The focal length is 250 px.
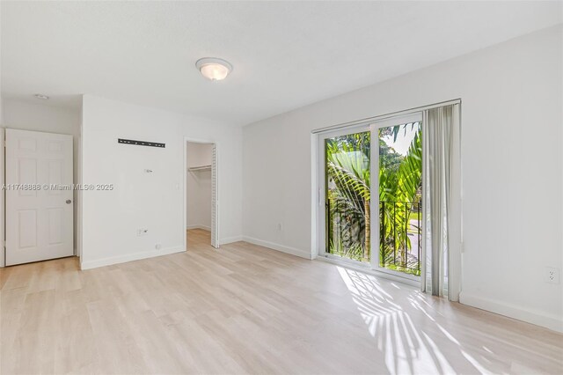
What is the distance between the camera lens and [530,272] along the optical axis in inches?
86.5

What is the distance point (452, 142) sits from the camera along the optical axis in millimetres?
2643

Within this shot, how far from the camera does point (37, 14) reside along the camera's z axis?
194cm

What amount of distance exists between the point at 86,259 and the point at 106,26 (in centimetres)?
315

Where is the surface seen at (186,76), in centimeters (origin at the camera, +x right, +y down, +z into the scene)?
(-114, -134, 302)

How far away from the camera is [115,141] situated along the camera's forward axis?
3908mm

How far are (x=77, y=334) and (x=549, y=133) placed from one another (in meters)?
4.24

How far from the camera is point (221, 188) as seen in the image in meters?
5.20

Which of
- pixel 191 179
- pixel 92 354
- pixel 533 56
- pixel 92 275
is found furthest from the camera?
pixel 191 179

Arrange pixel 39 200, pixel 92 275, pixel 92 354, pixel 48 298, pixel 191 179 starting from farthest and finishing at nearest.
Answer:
pixel 191 179, pixel 39 200, pixel 92 275, pixel 48 298, pixel 92 354

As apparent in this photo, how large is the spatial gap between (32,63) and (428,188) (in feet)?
14.9

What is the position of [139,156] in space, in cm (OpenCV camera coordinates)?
(-236, -52, 415)

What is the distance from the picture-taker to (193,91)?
3.51 metres

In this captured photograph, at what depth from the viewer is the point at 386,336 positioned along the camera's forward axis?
1984 millimetres

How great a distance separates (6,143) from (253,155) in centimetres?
388

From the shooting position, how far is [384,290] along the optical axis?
2881mm

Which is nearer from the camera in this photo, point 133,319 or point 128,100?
point 133,319

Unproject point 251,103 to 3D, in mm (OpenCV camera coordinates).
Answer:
(-491, -1361, 4051)

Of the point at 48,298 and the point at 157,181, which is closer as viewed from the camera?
the point at 48,298

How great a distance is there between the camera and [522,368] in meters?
1.63

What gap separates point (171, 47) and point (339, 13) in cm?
156

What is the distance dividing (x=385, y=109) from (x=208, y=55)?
2.19 metres

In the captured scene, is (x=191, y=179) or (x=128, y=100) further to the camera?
(x=191, y=179)
